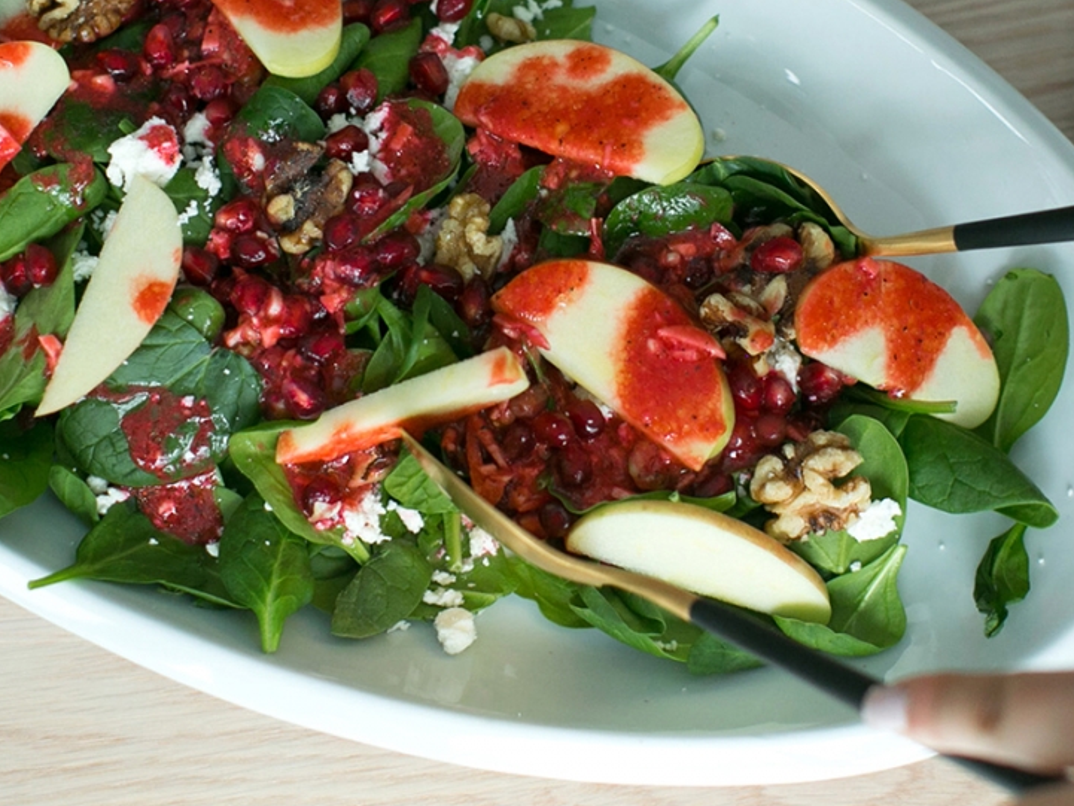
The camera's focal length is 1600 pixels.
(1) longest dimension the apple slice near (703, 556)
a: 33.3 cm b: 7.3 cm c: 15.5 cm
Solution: b
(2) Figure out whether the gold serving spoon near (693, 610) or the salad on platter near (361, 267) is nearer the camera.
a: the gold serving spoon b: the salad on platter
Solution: a
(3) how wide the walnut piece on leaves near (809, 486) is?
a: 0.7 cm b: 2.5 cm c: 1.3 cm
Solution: b
